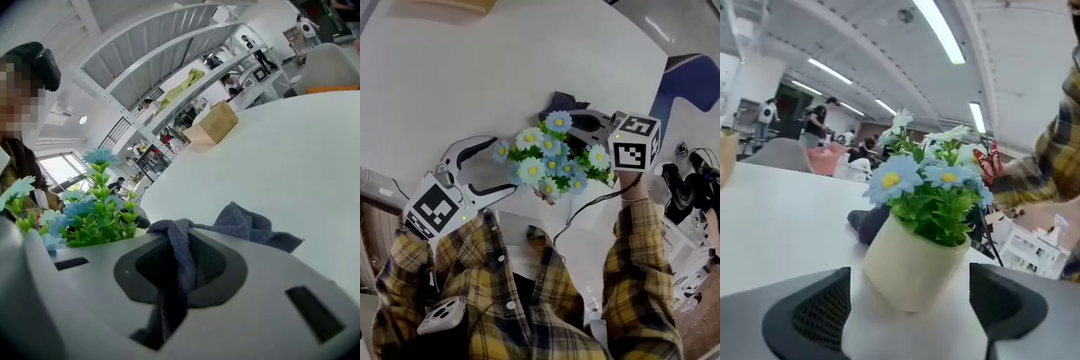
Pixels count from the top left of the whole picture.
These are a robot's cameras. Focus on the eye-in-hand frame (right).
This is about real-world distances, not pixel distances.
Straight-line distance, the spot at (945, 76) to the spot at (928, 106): 1.55 m.
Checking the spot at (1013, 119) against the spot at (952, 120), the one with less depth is the spot at (1013, 119).
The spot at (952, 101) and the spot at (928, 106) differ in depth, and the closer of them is the spot at (952, 101).
